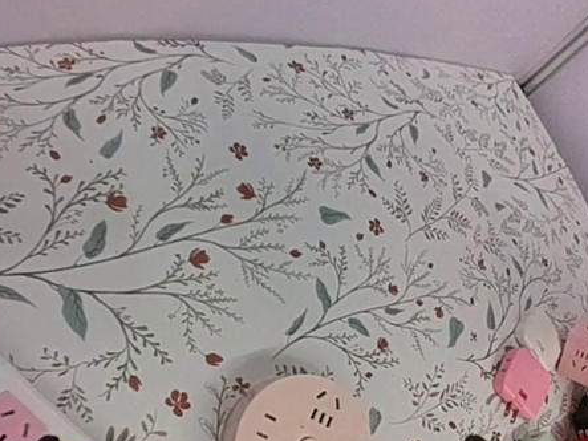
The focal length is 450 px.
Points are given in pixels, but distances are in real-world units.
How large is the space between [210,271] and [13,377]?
0.520 feet

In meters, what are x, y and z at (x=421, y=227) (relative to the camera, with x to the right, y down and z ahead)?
(0.128, 0.007, 0.443)

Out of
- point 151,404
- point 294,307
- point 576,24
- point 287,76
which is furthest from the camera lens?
point 576,24

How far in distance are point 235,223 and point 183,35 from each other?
0.212 m

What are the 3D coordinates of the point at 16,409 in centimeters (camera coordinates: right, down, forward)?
(-15.1, 10.3, 20.0)

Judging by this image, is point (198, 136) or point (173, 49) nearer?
point (198, 136)

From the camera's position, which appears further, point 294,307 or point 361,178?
point 361,178

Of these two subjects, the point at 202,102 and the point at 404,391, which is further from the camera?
the point at 202,102

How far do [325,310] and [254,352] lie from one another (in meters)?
0.071

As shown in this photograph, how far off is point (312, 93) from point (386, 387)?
0.297 meters

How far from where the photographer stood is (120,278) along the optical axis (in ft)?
0.957

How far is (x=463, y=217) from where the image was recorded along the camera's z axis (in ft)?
1.584

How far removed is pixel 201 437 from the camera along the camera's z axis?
0.876 ft

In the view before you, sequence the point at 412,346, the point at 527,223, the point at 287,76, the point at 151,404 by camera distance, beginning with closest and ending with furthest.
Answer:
the point at 151,404 < the point at 412,346 < the point at 287,76 < the point at 527,223

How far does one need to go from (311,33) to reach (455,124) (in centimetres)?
22.3

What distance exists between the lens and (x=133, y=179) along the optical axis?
12.98 inches

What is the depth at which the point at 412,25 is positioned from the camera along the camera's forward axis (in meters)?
0.532

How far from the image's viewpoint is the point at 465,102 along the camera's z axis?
606mm

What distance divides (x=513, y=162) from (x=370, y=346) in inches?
15.44

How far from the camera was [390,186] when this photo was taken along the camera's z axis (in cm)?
45.0

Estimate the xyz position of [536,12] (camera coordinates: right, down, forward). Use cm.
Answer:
(37.7, -31.9, 58.1)

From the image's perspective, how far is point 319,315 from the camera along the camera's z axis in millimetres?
348

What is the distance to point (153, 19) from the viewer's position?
38.7 centimetres
